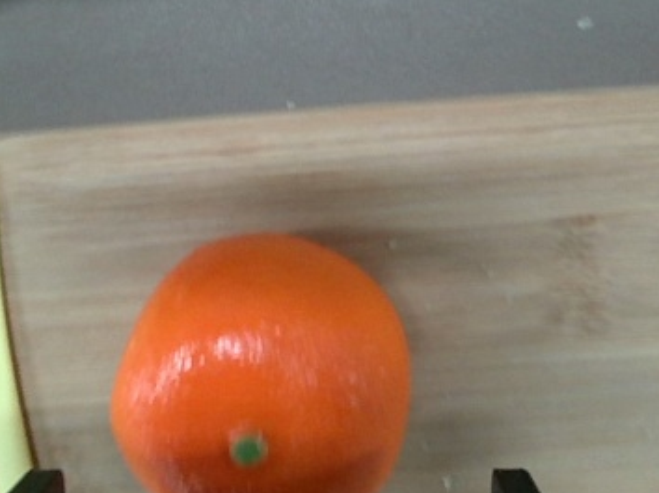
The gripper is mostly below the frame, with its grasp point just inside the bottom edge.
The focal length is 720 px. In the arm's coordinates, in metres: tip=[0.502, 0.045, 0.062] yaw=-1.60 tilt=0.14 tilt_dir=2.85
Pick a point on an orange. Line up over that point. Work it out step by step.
Orange: at (259, 404)
Going straight down, the gripper lands at: (280, 485)
Offset right in the image ≈ -0.004 m
Offset up in the image ≈ 0.024 m
Image right, in the arm's axes = (cos(yaw), sin(yaw)) = (cos(-1.60), sin(-1.60)) = (-0.029, -1.000)
Image up, in the arm's axes = (-sin(yaw), cos(yaw)) = (1.000, -0.029)
Move = offset right × image right + offset up × image up = -0.004 × (-0.029, -1.000) + 0.024 × (1.000, -0.029) = (0.024, 0.003) m
Goal = tip + move = (0.502, 0.045) + (0.024, 0.003) = (0.526, 0.048) m
Length of the move = √(0.024² + 0.003²) = 0.024 m
Lined up before moving (within 0.02 m)? 0.024 ≥ 0.02, so no
